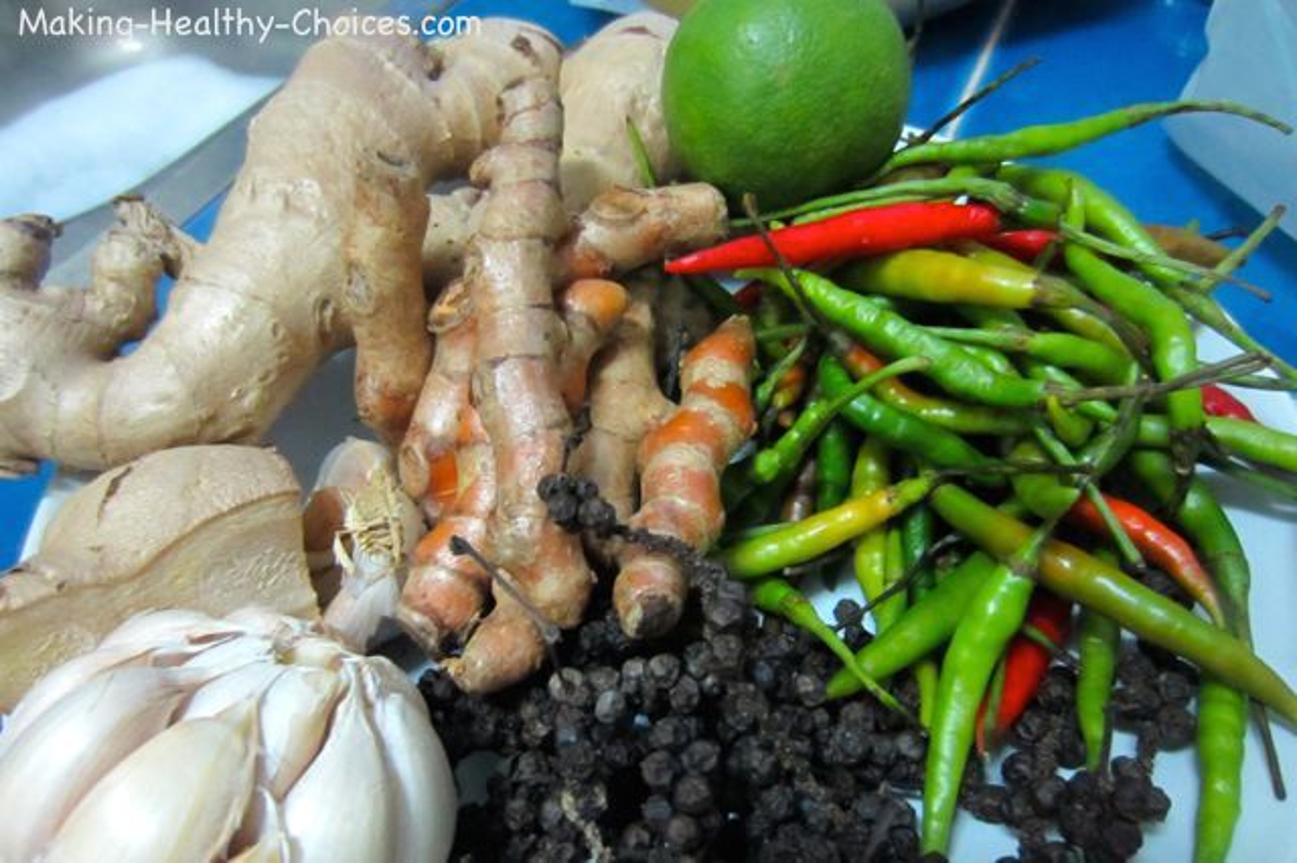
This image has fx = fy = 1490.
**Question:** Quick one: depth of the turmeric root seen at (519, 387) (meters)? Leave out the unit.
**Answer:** 0.232

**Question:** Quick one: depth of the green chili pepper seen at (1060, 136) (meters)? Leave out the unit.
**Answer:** 0.270

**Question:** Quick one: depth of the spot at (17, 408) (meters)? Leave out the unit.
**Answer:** 0.253

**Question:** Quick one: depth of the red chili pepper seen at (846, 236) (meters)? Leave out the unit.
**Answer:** 0.261

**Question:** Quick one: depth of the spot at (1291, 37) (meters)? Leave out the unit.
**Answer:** 0.340

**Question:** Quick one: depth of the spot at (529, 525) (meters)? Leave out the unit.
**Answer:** 0.223

